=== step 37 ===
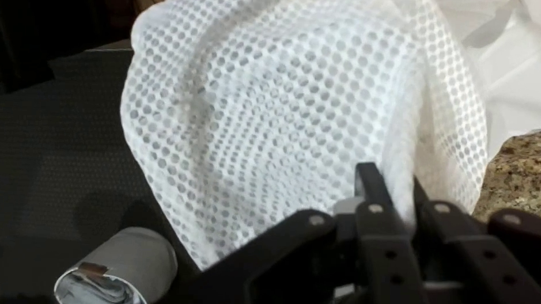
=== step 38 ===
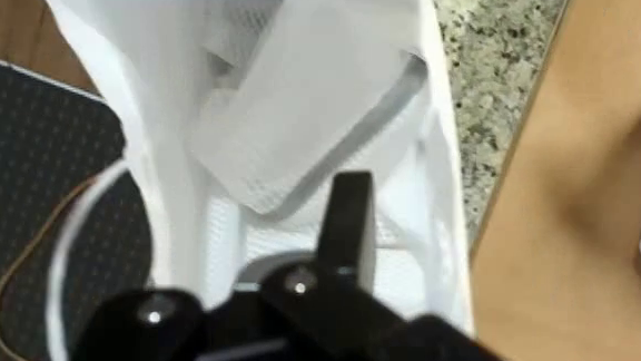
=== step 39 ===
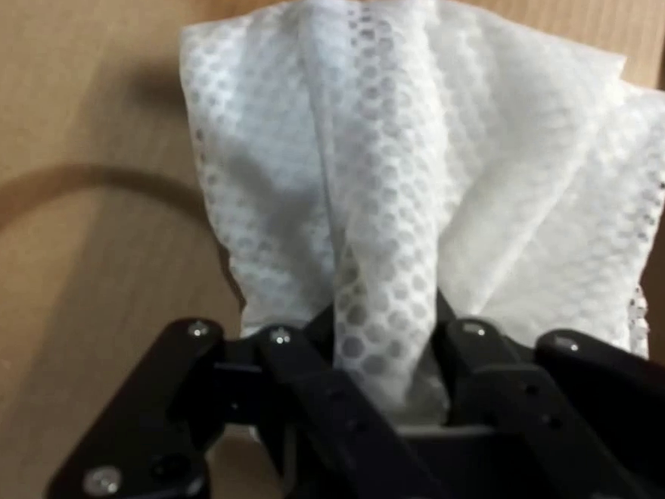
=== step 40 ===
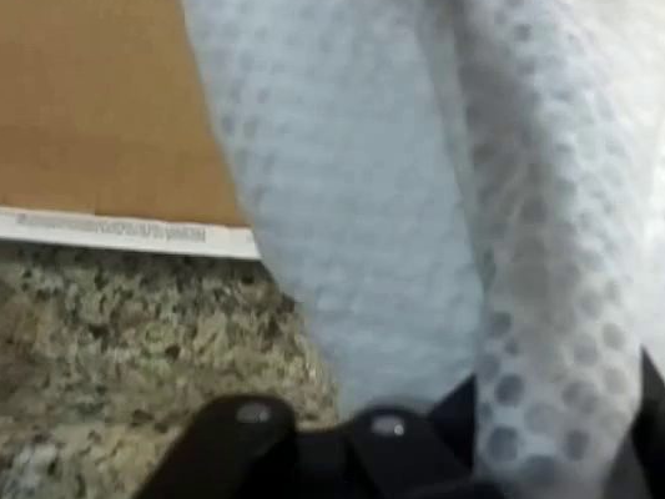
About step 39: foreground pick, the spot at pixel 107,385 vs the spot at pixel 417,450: the spot at pixel 417,450
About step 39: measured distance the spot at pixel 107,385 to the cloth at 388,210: 11 cm
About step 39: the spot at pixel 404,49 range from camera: 15 cm
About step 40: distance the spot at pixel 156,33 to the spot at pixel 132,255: 12 cm
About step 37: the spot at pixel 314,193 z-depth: 18 cm
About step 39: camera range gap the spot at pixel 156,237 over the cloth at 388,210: 5 cm
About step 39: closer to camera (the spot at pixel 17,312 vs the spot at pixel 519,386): the spot at pixel 519,386
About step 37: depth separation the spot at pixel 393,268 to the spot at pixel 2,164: 194 cm
